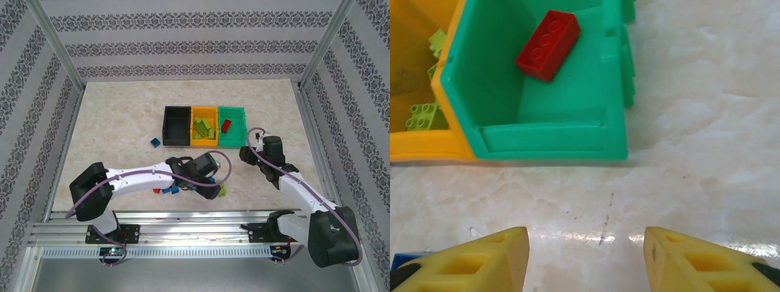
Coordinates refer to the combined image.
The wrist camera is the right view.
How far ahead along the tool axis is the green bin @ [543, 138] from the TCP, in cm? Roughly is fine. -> The fingertips would draw even with the green bin @ [543, 138] after a forward move of 8 cm.
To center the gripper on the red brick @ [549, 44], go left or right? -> From the hand's current position, the red brick @ [549, 44] is to the left.
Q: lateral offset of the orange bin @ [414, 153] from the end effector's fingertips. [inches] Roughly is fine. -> The sideways correction needed to align the end effector with the orange bin @ [414, 153] is 6 in left.
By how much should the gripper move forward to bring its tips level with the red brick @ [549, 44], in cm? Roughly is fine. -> Measured along the approach axis, the fingertips are short of the red brick @ [549, 44] by 17 cm.
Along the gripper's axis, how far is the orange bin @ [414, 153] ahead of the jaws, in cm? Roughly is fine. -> The orange bin @ [414, 153] lies ahead of the gripper tips, along the gripper axis, by 12 cm.
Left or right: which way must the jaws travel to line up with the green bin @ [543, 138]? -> With the gripper as reference, the green bin @ [543, 138] sits to the left.
